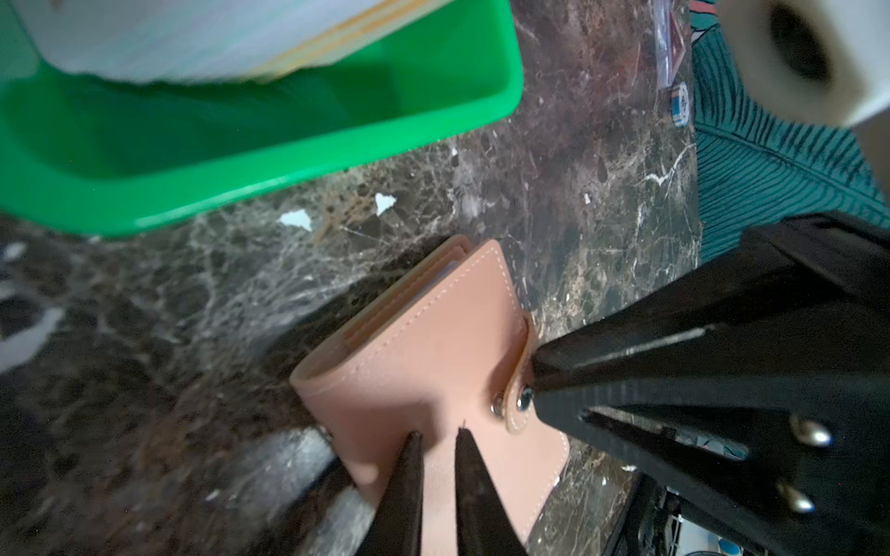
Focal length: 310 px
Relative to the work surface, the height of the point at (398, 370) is 1.6 cm.
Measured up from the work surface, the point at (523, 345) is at 1.8 cm.
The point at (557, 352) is 3.2 cm above the work surface.
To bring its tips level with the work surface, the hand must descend 1.8 cm.
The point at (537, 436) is 1.8 cm above the work surface.
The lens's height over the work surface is 8.9 cm.
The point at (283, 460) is 0.0 cm above the work surface.
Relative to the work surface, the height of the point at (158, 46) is 1.5 cm.
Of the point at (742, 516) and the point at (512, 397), the point at (742, 516) is higher.
